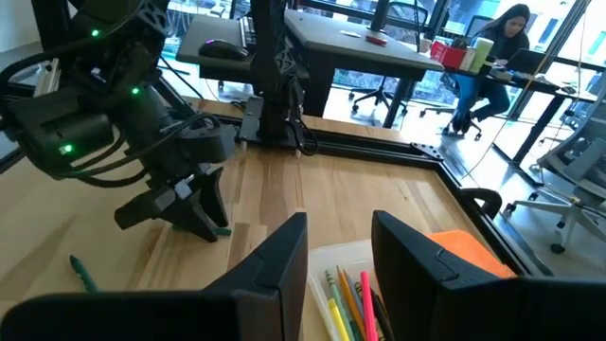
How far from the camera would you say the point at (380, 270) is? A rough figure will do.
0.09 m
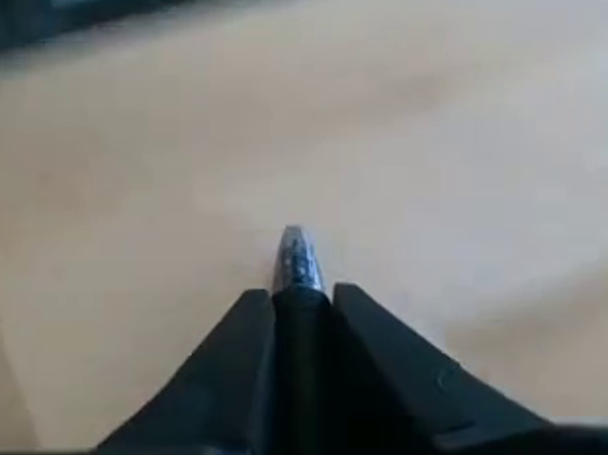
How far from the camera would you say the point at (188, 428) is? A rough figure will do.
0.06 m
